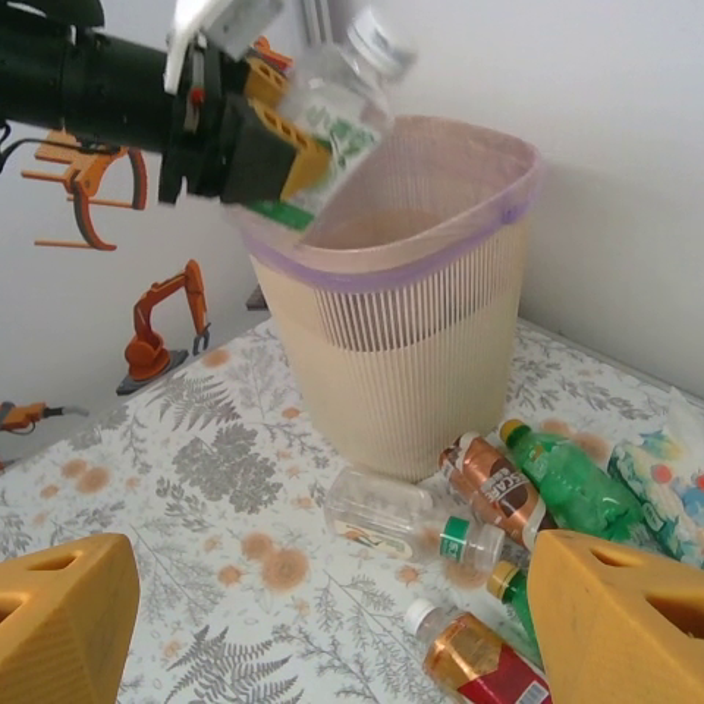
The length of the bin is what? -> 36.4cm
With the gripper opened to 10cm, will the bin fit between the fingers? -> No
Width of the green bottle located at (587,502) please. -> 6.0cm
What's the overall length of the green bottle located at (587,502)? -> 16.3cm
The bin or the brown bottle located at (502,497), farther from camera? -> The brown bottle
